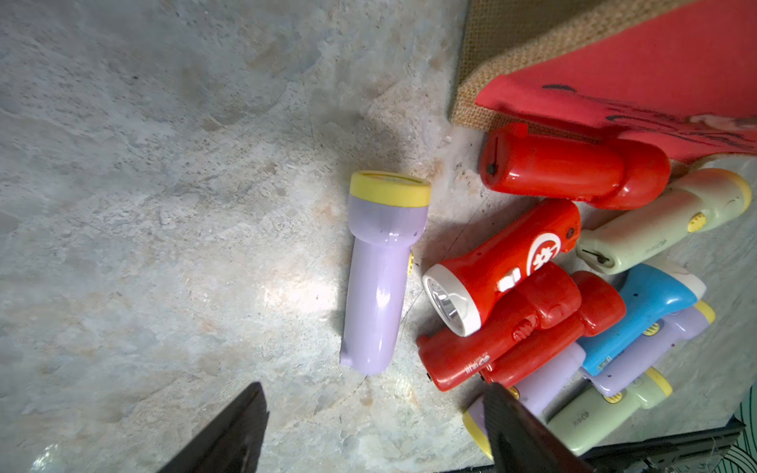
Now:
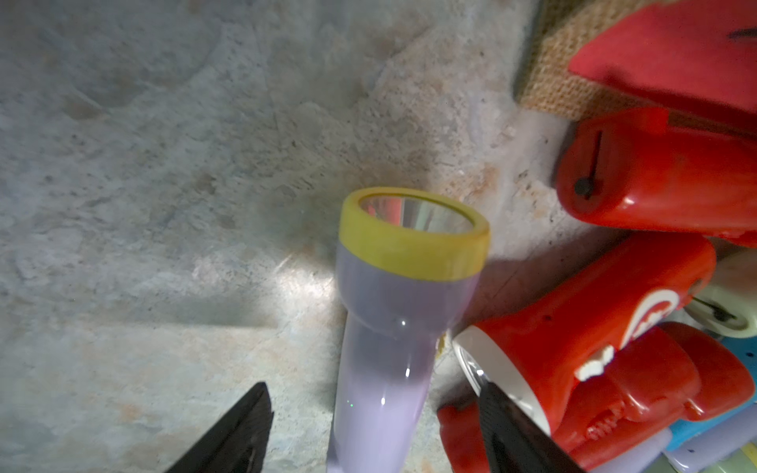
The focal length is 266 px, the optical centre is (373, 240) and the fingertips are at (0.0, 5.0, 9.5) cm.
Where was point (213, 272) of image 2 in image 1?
[270, 224]
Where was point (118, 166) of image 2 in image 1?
[225, 157]
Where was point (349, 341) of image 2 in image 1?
[354, 259]
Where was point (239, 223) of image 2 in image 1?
[288, 192]
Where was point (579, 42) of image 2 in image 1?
[477, 89]
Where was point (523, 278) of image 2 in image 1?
[467, 236]
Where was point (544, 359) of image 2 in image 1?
[478, 277]
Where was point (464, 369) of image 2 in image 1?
[432, 302]
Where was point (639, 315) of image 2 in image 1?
[534, 249]
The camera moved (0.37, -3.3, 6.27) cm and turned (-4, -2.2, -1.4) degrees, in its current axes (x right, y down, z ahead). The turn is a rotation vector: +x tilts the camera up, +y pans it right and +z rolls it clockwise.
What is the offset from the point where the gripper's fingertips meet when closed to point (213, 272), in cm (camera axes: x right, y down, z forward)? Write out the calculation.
In image 1: (270, 224)
Lens distortion: small
Without the rotation = (270, 224) rotated by (4, 2.2, 1.4) degrees = (282, 203)
Shift in x = 282 - 213 = 69 px
Pixels from centre = 282 - 373 = -91 px
Depth = (focal length * move right - pixels from centre * move ahead) / shift = (266 * 0.37 - (-91) * 6.27) / 69 = (98.42 - (-570.57)) / 69 = 668.99 / 69 = 9.7 cm
Right of the camera = (x - centre x) * depth / focal length = (213 - 373) * 9.7 / 266 = -5.8 cm
Down from the camera = (y - centre y) * depth / focal length = (272 - 240) * 9.7 / 266 = 1.2 cm
From the fingertips = (right, down, depth) - fingertips = (-5.8, 1.2, 9.7) - (0.0, 5.0, 9.5) = (-5.8, -3.8, 0.2) cm
Between the fingers? no
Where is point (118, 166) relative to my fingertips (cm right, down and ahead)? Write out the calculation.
In image 1: (225, 157)
Lens distortion: small
Without the rotation = (225, 157) rotated by (4, 2.2, 1.4) degrees = (237, 135)
Shift in x = 237 - 118 = 119 px
Pixels from centre = 237 - 373 = -136 px
Depth = (focal length * move right - pixels from centre * move ahead) / shift = (266 * 0.37 - (-136) * 6.27) / 119 = (98.42 - (-852.72)) / 119 = 951.14 / 119 = 8.0 cm
Right of the camera = (x - centre x) * depth / focal length = (118 - 373) * 8.0 / 266 = -7.7 cm
Down from the camera = (y - centre y) * depth / focal length = (166 - 240) * 8.0 / 266 = -2.2 cm
From the fingertips = (right, down, depth) - fingertips = (-7.7, -2.2, 8.0) - (0.0, 5.0, 9.5) = (-7.7, -7.2, -1.5) cm
Between the fingers? no
